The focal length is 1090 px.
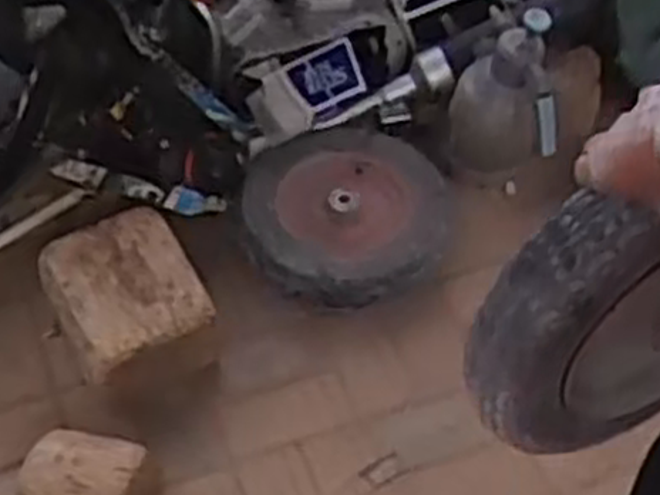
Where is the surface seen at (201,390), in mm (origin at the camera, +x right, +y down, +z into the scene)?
(-174, 193, 1456)

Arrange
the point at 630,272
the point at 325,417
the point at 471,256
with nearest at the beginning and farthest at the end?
the point at 630,272 → the point at 325,417 → the point at 471,256

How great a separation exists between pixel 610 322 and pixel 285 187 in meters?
0.869

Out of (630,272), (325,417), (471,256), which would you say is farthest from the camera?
(471,256)

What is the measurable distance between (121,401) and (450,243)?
53.5cm

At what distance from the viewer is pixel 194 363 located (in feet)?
4.740

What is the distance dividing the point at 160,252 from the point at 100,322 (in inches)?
5.33

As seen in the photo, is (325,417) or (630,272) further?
(325,417)

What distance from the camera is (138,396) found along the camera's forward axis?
142.7 cm

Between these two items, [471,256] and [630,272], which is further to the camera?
[471,256]

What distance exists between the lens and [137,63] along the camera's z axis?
1.452 m

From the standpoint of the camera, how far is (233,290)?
1.520 m

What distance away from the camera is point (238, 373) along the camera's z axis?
1.476m

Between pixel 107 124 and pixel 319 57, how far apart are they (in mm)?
340

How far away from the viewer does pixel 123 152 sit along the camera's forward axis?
1.626 m

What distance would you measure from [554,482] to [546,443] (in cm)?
52.6

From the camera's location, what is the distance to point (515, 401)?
85.2 centimetres

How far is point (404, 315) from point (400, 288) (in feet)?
0.129

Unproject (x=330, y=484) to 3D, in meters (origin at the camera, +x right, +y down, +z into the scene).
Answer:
(0.001, 0.313, 1.426)

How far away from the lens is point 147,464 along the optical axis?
1379mm

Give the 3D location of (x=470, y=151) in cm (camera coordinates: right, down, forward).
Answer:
(20.9, -14.3, 165.8)

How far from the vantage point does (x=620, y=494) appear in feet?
4.583
